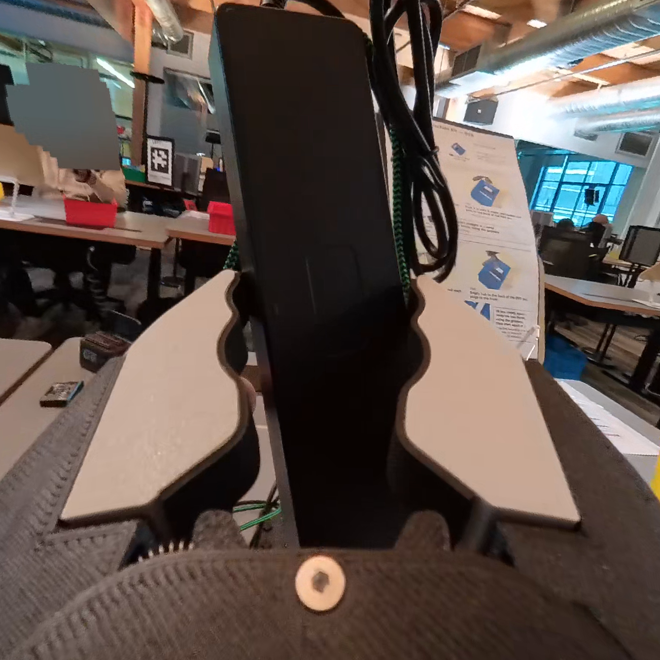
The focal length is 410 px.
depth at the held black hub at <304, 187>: 4.7 in.
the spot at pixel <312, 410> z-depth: 4.9 in.
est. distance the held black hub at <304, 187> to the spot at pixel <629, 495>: 4.0 in.
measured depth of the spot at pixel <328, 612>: 2.0 in.
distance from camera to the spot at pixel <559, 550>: 2.3 in.
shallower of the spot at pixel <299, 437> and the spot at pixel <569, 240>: The spot at pixel <299, 437>.
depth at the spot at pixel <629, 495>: 2.6 in.
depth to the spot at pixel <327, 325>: 4.8 in.
